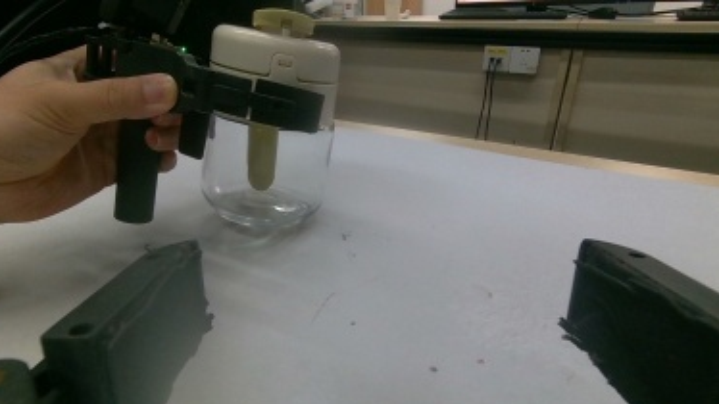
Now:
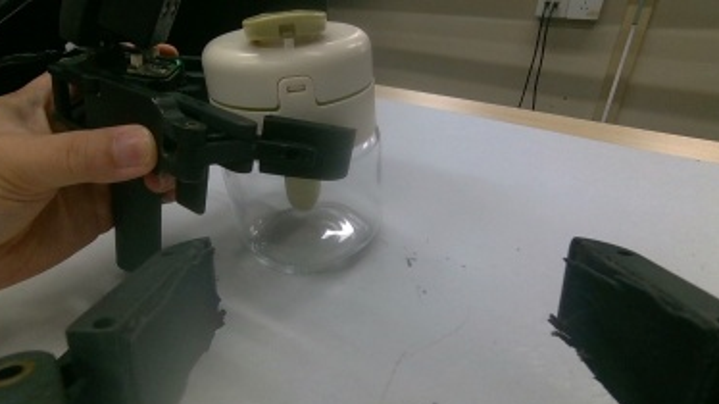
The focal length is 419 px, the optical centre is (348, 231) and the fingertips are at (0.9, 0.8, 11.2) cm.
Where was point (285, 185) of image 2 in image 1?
[244, 161]
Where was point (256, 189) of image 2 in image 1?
[223, 164]
